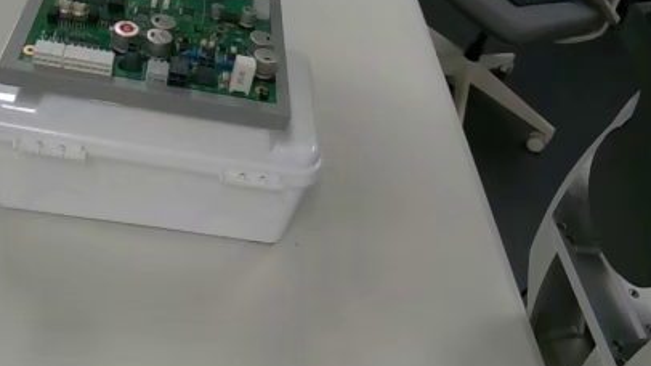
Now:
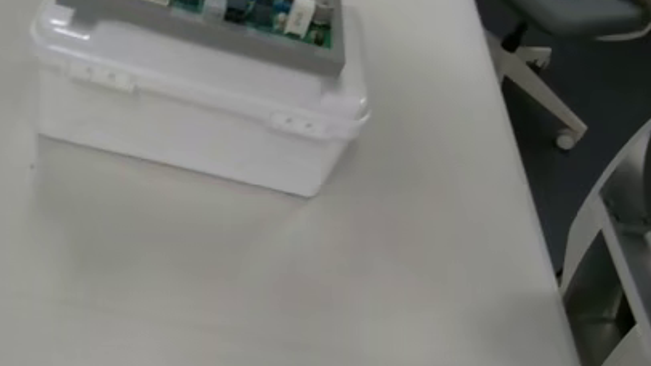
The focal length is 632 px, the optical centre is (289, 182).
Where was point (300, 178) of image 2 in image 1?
[260, 227]
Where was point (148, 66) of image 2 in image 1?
[97, 135]
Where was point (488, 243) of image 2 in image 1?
[453, 270]
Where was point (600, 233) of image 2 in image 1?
[557, 256]
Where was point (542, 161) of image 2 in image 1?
[514, 165]
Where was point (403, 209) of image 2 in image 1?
[366, 245]
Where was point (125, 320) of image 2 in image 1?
out of view
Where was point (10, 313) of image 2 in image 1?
out of view
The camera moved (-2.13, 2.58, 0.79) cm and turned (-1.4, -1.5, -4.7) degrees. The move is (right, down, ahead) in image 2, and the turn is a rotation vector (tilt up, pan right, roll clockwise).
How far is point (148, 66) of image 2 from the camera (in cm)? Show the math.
Same point in image 1: (97, 135)
Lens distortion: small
Without the rotation = (97, 135) rotated by (1.4, 1.5, 4.7) degrees = (120, 105)
Disparity in y = 105 - 66 = 39 px
Pixels from centre = 105 - 182 = -77 px
Depth = (focal length · move down - pixels from centre · move ahead) / disparity = (632 · 2.58 - (-77) · 0.79) / 39 = (1630.56 - (-60.83)) / 39 = 1691.39 / 39 = 43.4 cm
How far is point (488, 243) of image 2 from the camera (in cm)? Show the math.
Same point in image 1: (453, 270)
Lens distortion: small
Without the rotation = (453, 270) rotated by (1.4, 1.5, 4.7) degrees = (463, 269)
Disparity in y = 269 - 243 = 26 px
Pixels from centre = 269 - 182 = 87 px
Depth = (focal length · move down - pixels from centre · move ahead) / disparity = (632 · 2.58 - 87 · 0.79) / 26 = (1630.56 - 68.73) / 26 = 1561.83 / 26 = 60.1 cm
